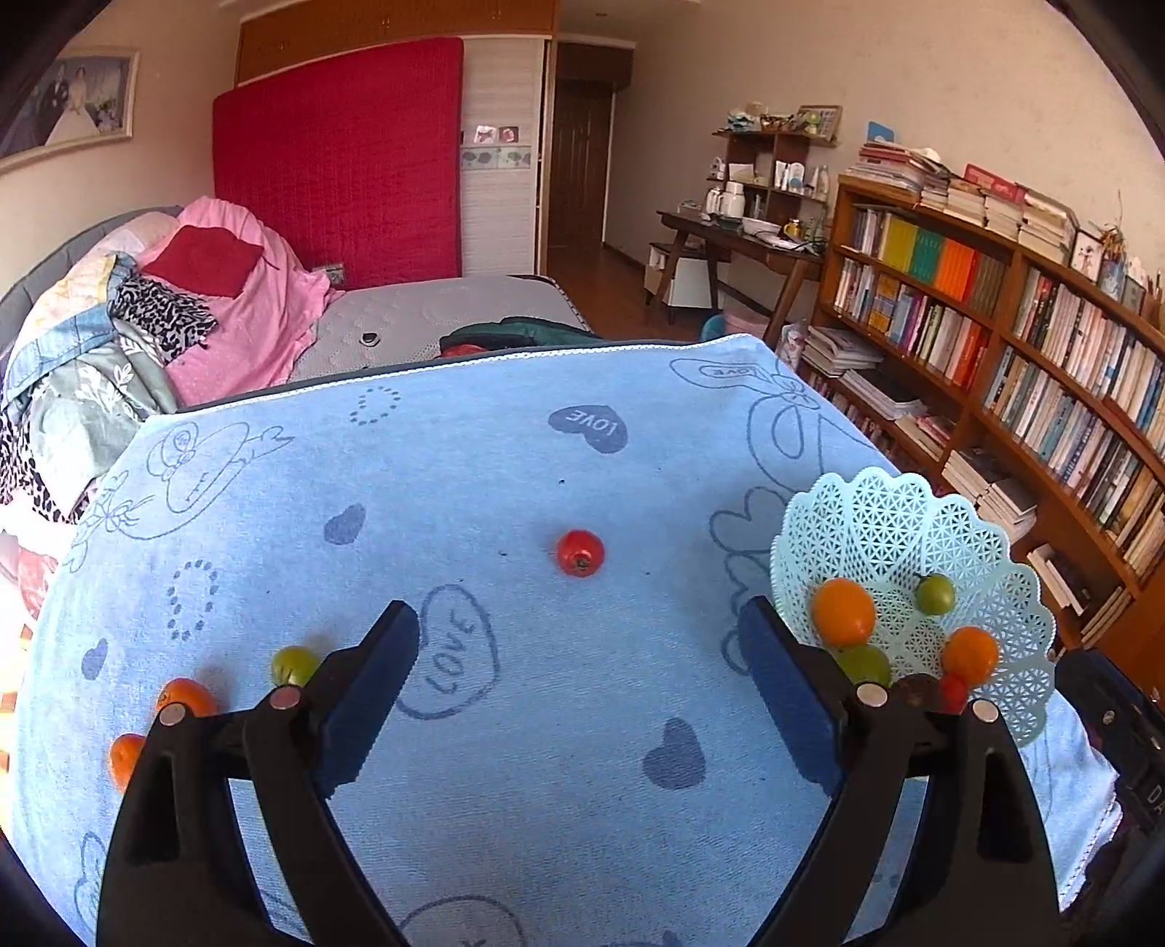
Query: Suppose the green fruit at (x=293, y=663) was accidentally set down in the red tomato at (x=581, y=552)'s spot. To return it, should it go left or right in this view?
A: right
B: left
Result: B: left
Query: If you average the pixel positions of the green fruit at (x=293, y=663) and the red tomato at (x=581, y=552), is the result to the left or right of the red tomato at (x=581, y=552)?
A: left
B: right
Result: A: left
